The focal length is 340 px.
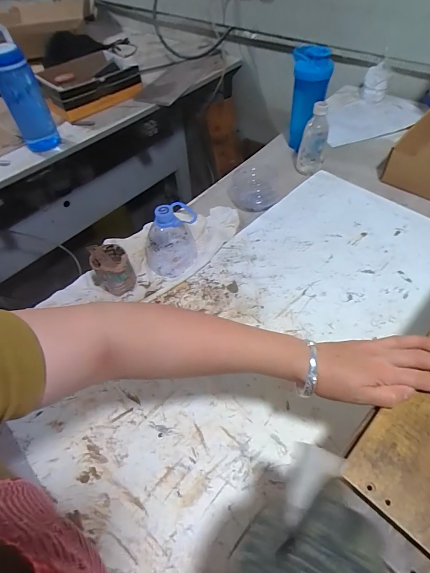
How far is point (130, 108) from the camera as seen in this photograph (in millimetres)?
1207

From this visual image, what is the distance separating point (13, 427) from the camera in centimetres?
48.7

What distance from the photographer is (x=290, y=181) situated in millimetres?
790

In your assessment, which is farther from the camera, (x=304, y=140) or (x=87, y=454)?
(x=304, y=140)

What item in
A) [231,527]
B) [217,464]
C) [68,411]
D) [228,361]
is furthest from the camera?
[68,411]

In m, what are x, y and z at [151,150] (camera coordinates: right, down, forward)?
(-0.330, -0.711, 1.758)

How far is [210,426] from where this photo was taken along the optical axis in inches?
18.62

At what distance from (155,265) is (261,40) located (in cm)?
113.2

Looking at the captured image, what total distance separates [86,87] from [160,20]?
29.04 inches

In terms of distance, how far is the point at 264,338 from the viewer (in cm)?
35.5

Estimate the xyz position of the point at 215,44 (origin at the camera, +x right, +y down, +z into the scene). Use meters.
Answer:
(0.001, -0.987, 1.368)

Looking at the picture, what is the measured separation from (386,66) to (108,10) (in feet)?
5.945

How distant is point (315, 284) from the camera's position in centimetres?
62.1

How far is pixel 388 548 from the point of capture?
276 mm

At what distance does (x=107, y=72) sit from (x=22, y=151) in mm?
418

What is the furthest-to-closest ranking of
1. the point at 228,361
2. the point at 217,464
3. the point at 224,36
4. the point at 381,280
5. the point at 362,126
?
the point at 224,36 > the point at 362,126 > the point at 381,280 > the point at 217,464 > the point at 228,361

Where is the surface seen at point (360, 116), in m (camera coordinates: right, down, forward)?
(0.435, -0.508, 1.003)

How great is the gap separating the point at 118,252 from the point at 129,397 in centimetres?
26.6

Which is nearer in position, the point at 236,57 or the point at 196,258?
the point at 196,258

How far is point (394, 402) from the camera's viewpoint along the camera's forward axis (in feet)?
1.083

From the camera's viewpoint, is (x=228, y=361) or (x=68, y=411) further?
(x=68, y=411)

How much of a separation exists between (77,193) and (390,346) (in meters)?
1.529

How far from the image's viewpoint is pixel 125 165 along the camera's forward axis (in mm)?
1750
